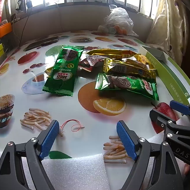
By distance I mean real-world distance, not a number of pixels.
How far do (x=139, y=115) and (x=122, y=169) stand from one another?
0.09 meters

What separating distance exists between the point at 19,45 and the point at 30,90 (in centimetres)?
53.2

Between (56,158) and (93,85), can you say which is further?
(93,85)

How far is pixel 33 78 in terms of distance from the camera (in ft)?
0.55

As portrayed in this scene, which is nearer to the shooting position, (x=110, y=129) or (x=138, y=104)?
(x=110, y=129)

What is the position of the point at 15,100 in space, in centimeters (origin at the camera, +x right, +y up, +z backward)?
(-16.0, -0.9, -12.9)

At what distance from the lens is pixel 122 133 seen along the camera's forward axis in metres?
0.10

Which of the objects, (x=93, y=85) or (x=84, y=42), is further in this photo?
(x=84, y=42)

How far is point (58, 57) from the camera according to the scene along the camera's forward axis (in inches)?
6.32

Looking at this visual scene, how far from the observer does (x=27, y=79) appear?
0.17 metres

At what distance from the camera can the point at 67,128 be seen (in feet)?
0.37

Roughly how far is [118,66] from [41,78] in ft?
0.54

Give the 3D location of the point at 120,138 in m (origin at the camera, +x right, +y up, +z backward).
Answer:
(0.033, -0.053, -0.099)

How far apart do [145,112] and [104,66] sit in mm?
114

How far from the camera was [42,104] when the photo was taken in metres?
0.13

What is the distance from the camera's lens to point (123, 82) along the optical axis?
152mm

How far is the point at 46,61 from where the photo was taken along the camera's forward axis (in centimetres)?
21.2

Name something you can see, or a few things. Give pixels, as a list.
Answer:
- patterned curtain (171, 26)
